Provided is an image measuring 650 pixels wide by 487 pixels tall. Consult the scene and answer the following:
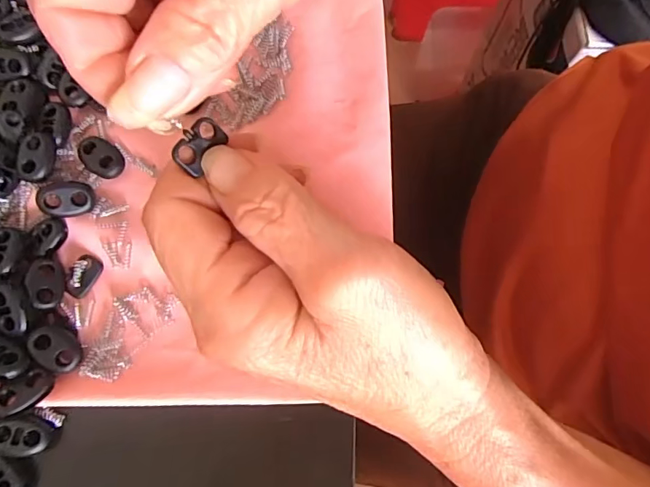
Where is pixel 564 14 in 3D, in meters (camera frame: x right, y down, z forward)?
(0.295, -0.282, 0.575)

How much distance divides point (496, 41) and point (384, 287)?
79.1 cm

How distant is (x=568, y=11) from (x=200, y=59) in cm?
60.4

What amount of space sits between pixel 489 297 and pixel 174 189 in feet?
0.726

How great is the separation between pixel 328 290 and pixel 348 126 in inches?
4.49

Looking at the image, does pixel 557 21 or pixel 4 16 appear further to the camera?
pixel 557 21

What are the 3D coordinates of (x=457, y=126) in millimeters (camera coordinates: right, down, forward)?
(111, -98, 389)

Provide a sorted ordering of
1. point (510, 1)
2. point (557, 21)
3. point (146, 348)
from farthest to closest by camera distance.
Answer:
point (510, 1) > point (557, 21) > point (146, 348)

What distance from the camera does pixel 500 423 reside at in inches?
5.47

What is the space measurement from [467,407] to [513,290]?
159 millimetres

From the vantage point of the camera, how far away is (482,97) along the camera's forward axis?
1.282 ft

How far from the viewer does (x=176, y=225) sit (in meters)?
0.130

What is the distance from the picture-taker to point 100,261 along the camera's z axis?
0.201m

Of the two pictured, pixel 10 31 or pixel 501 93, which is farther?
pixel 501 93

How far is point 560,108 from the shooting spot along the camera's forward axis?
1.017 ft

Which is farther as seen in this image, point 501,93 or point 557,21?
point 557,21

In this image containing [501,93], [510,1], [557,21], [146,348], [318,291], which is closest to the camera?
[318,291]

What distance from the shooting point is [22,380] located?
0.180 m

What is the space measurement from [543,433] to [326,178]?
126mm

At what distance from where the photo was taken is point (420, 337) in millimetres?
125

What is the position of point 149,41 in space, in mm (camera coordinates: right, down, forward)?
(-46, -53, 122)

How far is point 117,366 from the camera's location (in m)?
0.188

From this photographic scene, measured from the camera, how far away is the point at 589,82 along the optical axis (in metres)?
0.306
